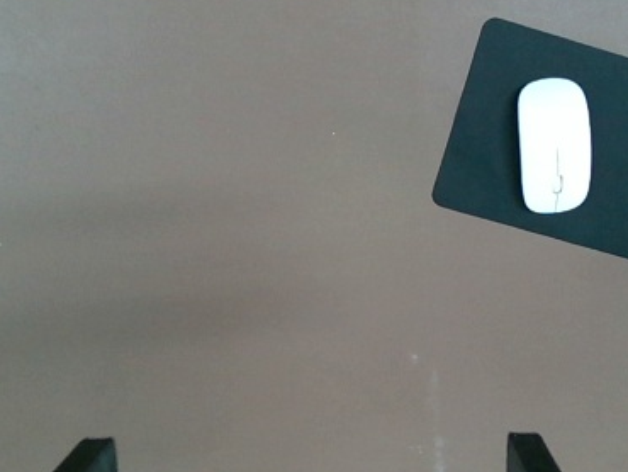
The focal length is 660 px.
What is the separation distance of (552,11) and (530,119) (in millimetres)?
93

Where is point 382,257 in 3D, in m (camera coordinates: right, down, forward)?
(0.060, 0.018, 0.575)

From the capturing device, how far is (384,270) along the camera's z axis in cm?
57.8

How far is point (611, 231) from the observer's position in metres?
0.558

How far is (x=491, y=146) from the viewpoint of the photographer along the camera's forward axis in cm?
54.7

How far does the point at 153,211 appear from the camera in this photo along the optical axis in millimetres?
579

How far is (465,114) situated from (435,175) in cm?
5.8

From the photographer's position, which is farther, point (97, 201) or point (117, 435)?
point (117, 435)

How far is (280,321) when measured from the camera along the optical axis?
23.41 inches

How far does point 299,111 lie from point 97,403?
0.325 meters

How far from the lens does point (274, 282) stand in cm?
58.7

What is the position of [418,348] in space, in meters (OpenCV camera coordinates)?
(0.094, 0.101, 0.593)

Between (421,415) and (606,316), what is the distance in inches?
7.45

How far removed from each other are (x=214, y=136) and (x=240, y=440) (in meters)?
0.281

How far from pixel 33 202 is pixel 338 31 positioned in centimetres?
30.2

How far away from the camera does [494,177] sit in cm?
55.3

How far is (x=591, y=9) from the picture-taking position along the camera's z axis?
0.517 metres

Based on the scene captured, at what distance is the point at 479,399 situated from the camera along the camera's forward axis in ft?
1.971

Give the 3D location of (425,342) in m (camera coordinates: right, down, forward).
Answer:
(0.100, 0.095, 0.591)

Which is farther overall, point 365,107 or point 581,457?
point 581,457

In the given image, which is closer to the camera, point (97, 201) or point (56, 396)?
point (97, 201)
